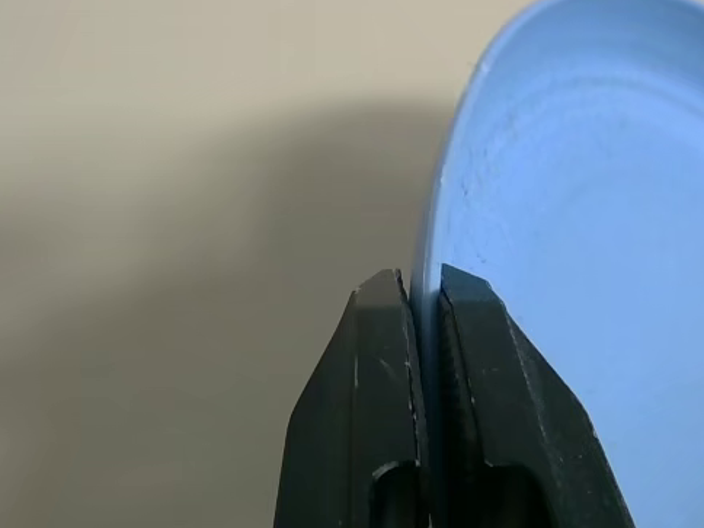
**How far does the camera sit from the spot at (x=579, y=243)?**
~137mm

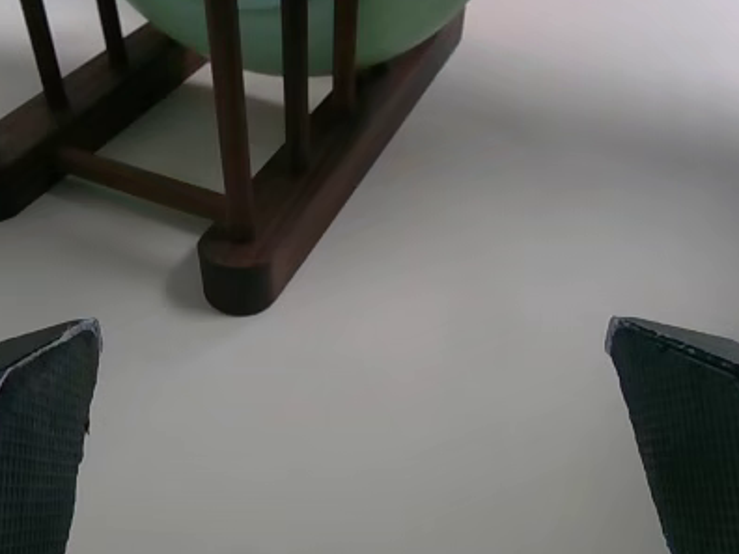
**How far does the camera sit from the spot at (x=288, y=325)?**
~211mm

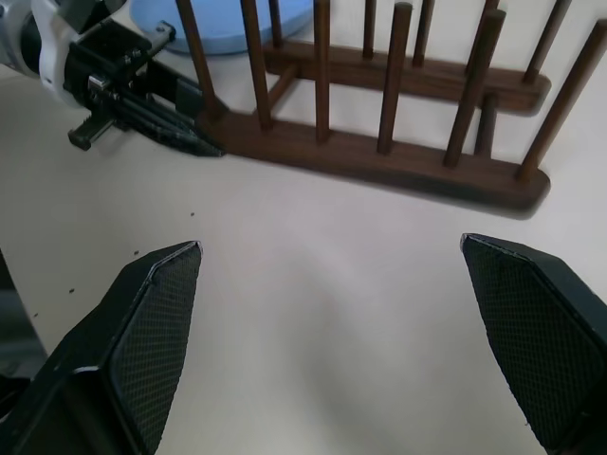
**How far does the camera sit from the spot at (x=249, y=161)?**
~261mm

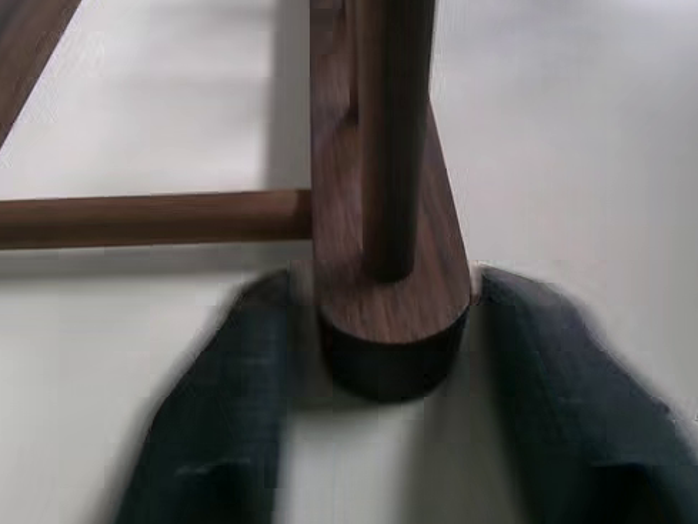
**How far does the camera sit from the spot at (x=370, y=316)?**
~85mm

